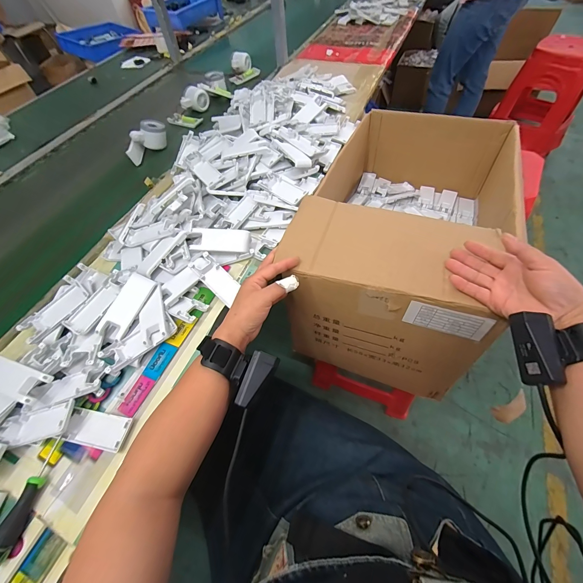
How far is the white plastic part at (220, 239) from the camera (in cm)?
49.5
